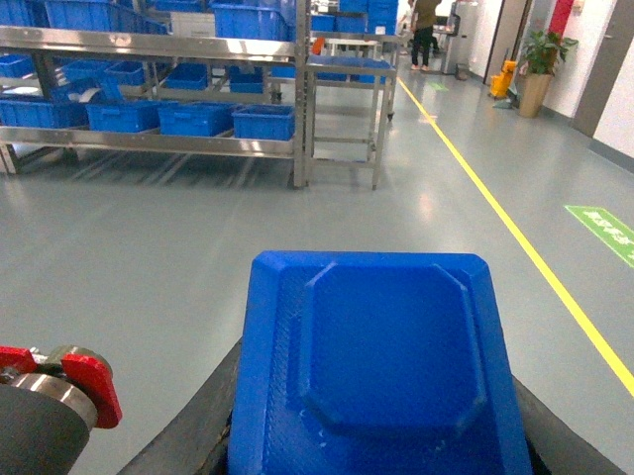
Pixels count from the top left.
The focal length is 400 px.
<question>the depth at the spot at pixel 265,325? [cm]</question>
<answer>~6.7 cm</answer>
<question>How far from the camera would you say the spot at pixel 216,417 is? [cm]</question>
<answer>~6.6 cm</answer>
<question>Can you tell how far the spot at pixel 35,426 is from the camera? [cm]</question>
<answer>~31.1 cm</answer>
<question>How far away does the spot at pixel 313,294 sit from the point where this was shot? [cm]</question>
<answer>~6.8 cm</answer>
<question>Given the spot at pixel 19,20 and the spot at pixel 331,259, return the one farther from the camera.</question>
<answer>The spot at pixel 19,20</answer>
<question>How far into the scene is the spot at pixel 4,378, counting from the camera? [cm]</question>
<answer>~35.8 cm</answer>
<question>Kindly provide the distance between the spot at pixel 331,259 and the spot at pixel 313,294. [cm]</question>
<answer>~0.8 cm</answer>
